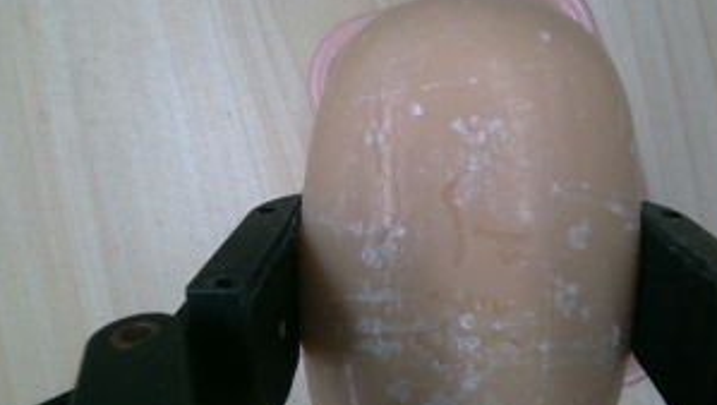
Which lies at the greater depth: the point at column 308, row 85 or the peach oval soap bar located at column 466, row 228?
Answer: point at column 308, row 85
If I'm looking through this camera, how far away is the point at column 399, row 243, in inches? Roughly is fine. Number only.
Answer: 3
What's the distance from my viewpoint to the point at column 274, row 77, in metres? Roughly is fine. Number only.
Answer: 0.19
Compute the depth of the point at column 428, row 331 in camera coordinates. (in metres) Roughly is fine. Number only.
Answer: 0.07
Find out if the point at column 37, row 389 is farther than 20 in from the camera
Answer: No
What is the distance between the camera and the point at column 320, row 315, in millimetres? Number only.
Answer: 81
